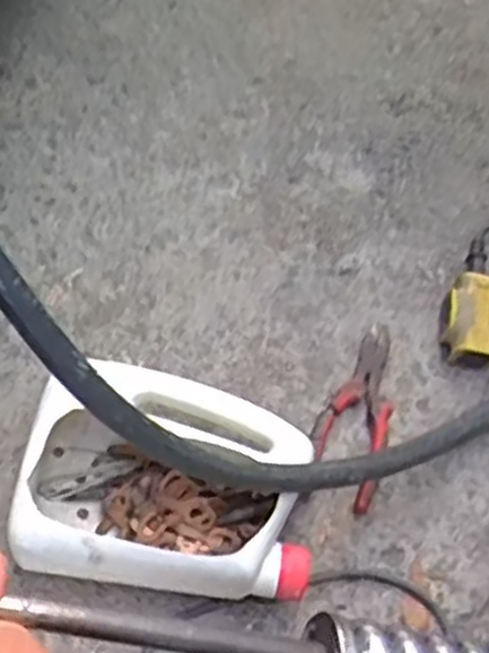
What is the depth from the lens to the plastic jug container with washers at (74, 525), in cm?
69.8
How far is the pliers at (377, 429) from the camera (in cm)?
75.8
